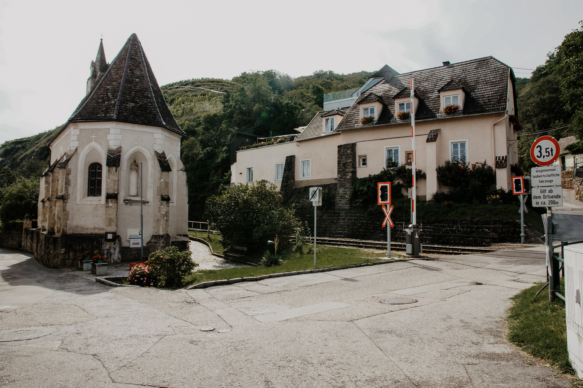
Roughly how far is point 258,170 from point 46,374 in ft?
102

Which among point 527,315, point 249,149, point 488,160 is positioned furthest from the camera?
point 249,149

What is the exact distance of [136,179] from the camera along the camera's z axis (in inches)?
810

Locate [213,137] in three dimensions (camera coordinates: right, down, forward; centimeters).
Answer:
(-1086, -779, 5384)

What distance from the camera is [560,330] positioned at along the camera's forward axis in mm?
5195

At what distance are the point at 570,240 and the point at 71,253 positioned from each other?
78.9 ft

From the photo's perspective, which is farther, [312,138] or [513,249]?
[312,138]

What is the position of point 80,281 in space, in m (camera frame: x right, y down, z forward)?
(-7.54, 3.13, 13.88)

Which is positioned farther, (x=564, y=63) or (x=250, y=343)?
(x=564, y=63)

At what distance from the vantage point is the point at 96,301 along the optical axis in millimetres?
9555

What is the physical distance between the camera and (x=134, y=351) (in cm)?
549

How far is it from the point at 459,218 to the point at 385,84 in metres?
12.9

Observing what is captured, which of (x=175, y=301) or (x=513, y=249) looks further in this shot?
(x=513, y=249)

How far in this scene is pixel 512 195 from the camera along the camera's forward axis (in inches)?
855

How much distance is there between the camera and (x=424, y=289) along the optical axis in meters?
9.48

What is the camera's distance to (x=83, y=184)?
1977cm

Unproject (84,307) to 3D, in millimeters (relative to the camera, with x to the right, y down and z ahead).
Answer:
(-4751, 2599, 8891)

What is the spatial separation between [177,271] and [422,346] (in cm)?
815

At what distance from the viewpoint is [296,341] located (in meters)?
5.77

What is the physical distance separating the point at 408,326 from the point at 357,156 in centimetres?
2172

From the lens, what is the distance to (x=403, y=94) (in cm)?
2569

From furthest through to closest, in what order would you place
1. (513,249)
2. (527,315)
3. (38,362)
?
(513,249), (527,315), (38,362)

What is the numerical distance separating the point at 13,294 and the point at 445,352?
1224cm
